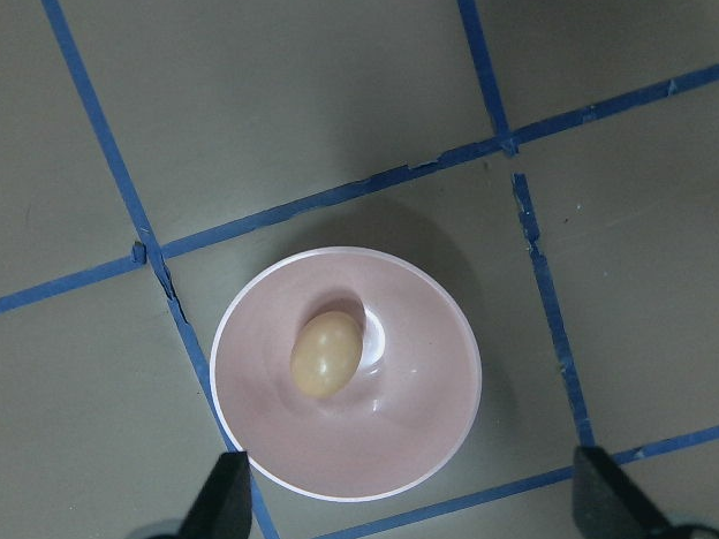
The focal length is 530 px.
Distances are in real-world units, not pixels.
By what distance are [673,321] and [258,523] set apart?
0.32m

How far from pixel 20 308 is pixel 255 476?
0.20 metres

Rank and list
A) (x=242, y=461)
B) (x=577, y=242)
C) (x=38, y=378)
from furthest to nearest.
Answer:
(x=38, y=378)
(x=577, y=242)
(x=242, y=461)

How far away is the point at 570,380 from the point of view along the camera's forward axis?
36.3 cm

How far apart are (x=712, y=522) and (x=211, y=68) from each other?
18.37 inches

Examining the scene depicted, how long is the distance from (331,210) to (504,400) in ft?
0.58

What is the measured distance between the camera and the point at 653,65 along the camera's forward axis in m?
0.32

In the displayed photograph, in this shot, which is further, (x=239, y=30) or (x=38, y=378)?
(x=38, y=378)

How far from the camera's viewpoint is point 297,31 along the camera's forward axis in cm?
32.3

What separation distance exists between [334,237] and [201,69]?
131 mm

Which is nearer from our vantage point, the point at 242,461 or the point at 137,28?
the point at 242,461

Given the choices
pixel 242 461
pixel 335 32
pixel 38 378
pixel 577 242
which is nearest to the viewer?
pixel 242 461

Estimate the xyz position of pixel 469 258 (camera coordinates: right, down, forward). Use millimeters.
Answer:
(72, -7, 348)

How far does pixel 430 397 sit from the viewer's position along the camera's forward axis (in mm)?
331

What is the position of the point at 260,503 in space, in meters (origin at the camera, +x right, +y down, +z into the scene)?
(-0.072, 0.171, 0.389)

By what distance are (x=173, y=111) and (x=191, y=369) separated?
17.0 cm

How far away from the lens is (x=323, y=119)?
333mm

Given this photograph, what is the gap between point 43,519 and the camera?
0.40 meters

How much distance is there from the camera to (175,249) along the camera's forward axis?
35.1 centimetres

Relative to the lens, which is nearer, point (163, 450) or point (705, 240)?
point (705, 240)

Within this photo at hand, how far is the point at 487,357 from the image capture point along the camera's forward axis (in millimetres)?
362

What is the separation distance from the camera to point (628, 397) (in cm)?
36.4

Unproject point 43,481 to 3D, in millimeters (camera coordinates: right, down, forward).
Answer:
(-230, 154, 388)
